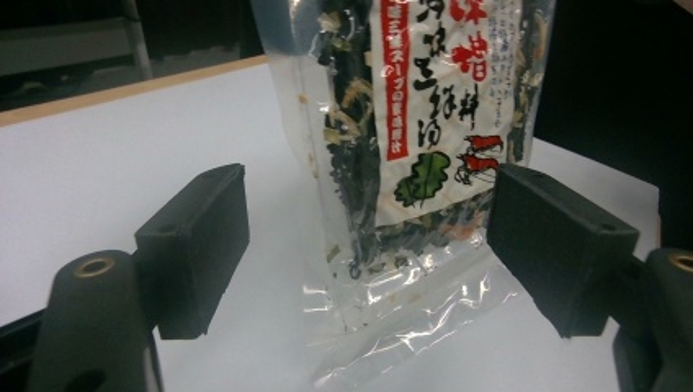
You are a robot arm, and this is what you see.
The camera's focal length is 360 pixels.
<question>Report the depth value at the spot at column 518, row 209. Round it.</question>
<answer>Approximately 9 cm</answer>
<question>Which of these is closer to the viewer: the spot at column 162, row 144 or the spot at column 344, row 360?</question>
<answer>The spot at column 344, row 360</answer>
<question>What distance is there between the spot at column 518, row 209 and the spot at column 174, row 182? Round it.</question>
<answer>Approximately 27 cm</answer>
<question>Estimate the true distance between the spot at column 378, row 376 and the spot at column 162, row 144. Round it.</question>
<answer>Approximately 27 cm</answer>
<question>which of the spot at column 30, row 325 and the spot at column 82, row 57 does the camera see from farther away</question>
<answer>The spot at column 82, row 57</answer>
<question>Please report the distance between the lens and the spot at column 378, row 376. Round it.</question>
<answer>Approximately 18 cm</answer>
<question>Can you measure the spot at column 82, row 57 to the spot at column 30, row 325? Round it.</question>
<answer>Approximately 182 cm</answer>
